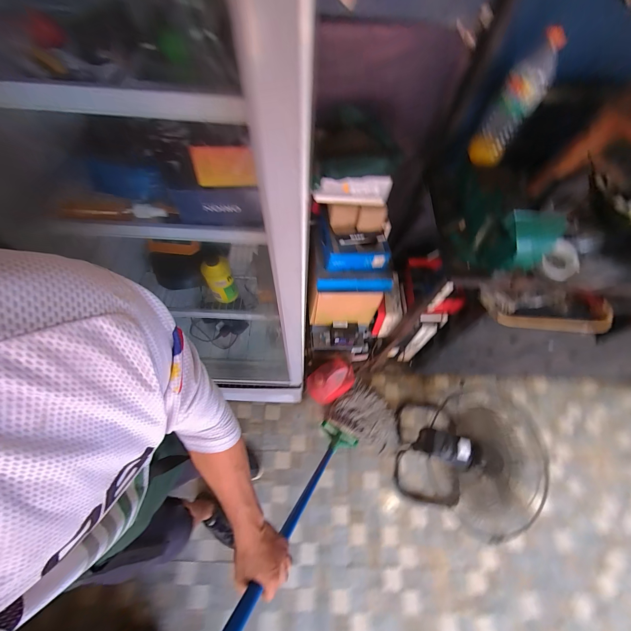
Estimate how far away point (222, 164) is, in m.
0.42
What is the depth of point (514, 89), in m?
0.62
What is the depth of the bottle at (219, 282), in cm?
76.8
